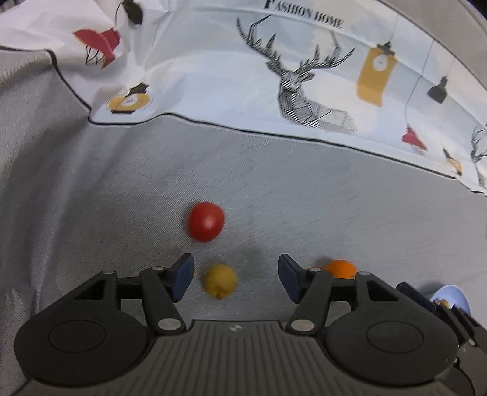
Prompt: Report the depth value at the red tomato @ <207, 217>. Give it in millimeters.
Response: 182 millimeters or so.

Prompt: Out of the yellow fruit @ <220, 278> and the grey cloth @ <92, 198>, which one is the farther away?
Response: It would be the grey cloth.

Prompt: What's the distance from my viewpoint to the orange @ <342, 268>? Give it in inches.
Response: Close to 7.3 inches.

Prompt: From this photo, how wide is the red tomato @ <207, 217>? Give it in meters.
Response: 0.030 meters, roughly.

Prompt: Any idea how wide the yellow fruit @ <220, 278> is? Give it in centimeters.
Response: Probably around 2.7 centimeters.

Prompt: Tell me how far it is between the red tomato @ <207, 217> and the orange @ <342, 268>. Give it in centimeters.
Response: I'd say 12.9 centimeters.

